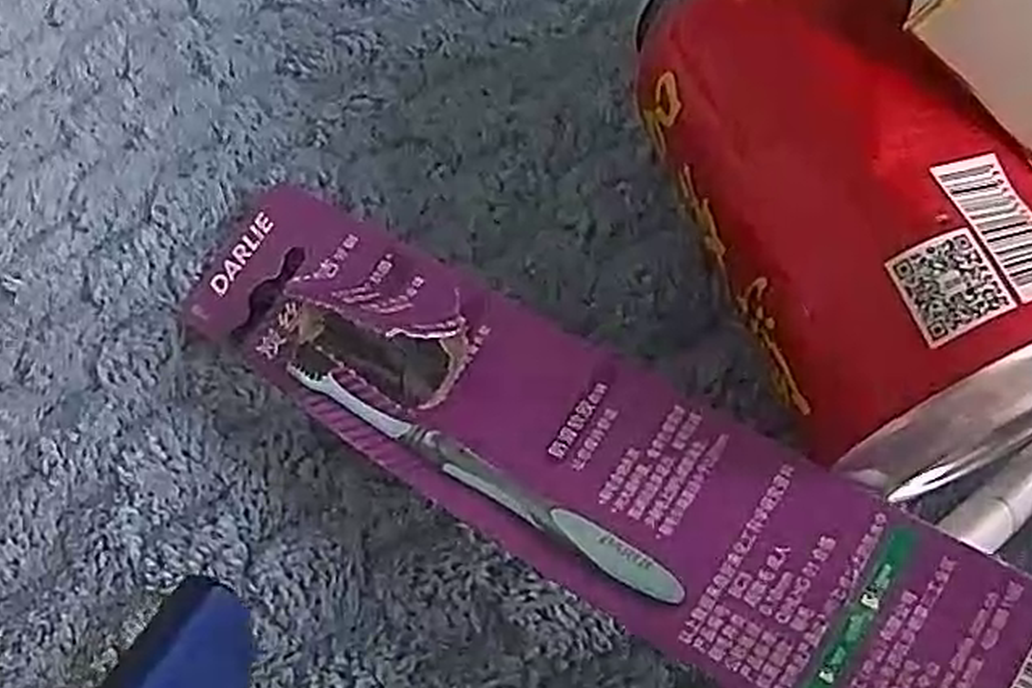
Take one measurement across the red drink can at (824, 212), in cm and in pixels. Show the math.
Actual span ≈ 5.2 cm
Edge pixels: (717, 267), (997, 126)
Span in the image = √((997 - 717)² + (267 - 126)²) = 313 px
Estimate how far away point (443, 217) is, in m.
0.202
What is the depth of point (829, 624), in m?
0.140
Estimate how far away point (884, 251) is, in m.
0.143
